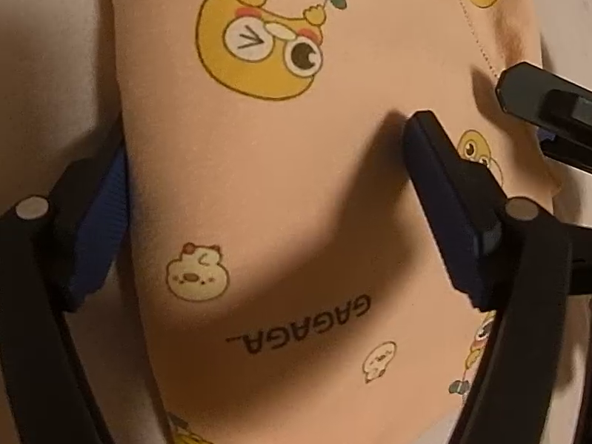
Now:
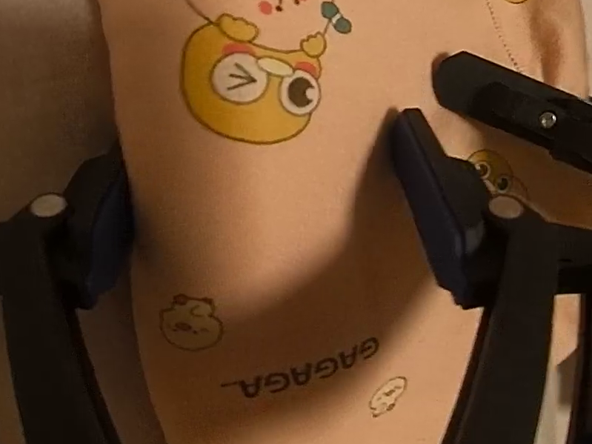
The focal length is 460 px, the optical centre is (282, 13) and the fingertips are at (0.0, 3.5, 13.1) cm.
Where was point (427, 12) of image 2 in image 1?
[410, 1]
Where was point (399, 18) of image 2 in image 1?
[387, 3]
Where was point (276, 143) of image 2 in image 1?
[282, 100]
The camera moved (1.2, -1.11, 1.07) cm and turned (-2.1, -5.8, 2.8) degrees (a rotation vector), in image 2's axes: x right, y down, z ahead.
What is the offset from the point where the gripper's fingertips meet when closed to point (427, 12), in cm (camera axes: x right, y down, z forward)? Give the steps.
Match in image 1: (410, 1)
Lens distortion: small
Without the rotation = (410, 1) rotated by (2.1, 5.8, -2.8) degrees = (461, -24)
Shift in y = -24 - 12 = -36 px
Pixels from centre = -24 - 13 = -37 px
Depth = (focal length · move down - pixels from centre · move ahead) / shift = (460 · (-1.11) - (-37) · 1.07) / (-36) = (-510.6 - (-39.59)) / (-36) = -471.01 / (-36) = 13.1 cm
Right of the camera ≈ 4.3 cm
Down from the camera ≈ 0.0 cm
Offset = (right, down, depth) - fingertips = (4.3, 0.0, 13.1) - (0.0, 3.5, 13.1) = (4.3, -3.5, 0.0) cm
Between the fingers? no
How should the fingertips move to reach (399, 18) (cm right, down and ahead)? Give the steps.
Match in image 1: (387, 3)
Lens distortion: small
Without the rotation = (387, 3) rotated by (2.1, 5.8, -2.8) degrees = (436, -21)
Shift in y = -21 - 18 = -39 px
Pixels from centre = -21 - 13 = -34 px
Depth = (focal length · move down - pixels from centre · move ahead) / shift = (460 · (-1.11) - (-34) · 1.07) / (-39) = (-510.6 - (-36.38)) / (-39) = -474.22 / (-39) = 12.2 cm
Right of the camera = (x - centre x) · depth / focal length = (399 - 282) · 12.2 / 460 = 3.1 cm
Down from the camera = (y - centre y) · depth / focal length = (18 - 13) · 12.2 / 460 = 0.1 cm
Offset = (right, down, depth) - fingertips = (3.1, 0.1, 12.2) - (0.0, 3.5, 13.1) = (3.1, -3.4, -0.9) cm
Between the fingers? no
